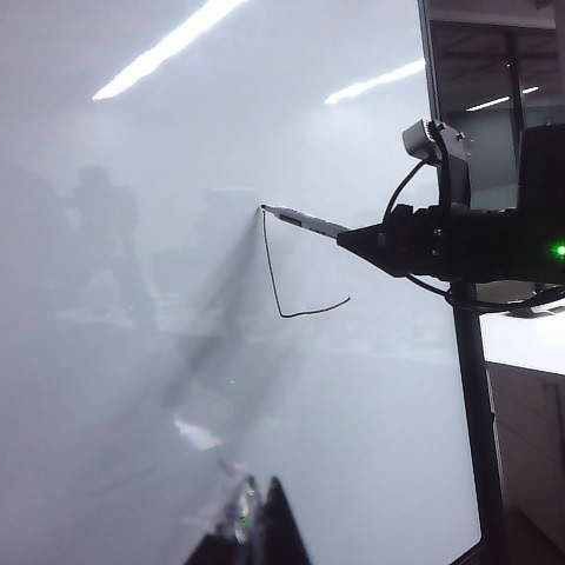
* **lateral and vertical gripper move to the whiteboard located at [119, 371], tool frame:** 16 cm to the left; 20 cm down.
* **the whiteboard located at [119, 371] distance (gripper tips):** 39 cm.
